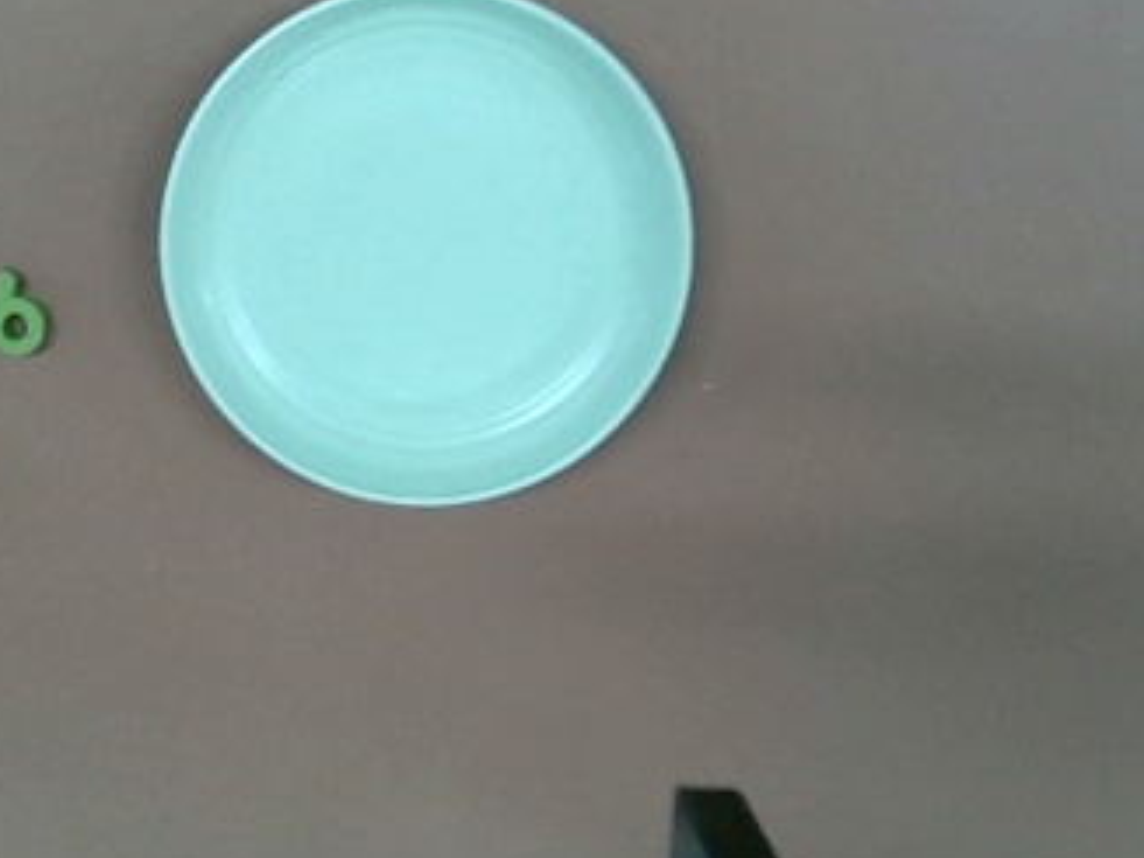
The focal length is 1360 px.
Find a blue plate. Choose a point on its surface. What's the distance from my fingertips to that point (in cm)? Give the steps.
Where the fingertips would meet: at (287, 817), depth ≈ 16.4 cm
Blue plate: at (425, 239), depth ≈ 52.7 cm
Forward = object depth - fingertip depth = 52.7 - 16.4 = 36.3 cm
Right of the fingertips ≈ 3.0 cm
Down from the fingertips ≈ -9.3 cm
Distance = √(forward² + right² + down²) = √(36.3² + 3.0² + (-9.3)²) = 37.6 cm
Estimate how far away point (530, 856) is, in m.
0.590
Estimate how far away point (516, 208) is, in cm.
52.2
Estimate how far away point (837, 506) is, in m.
0.545
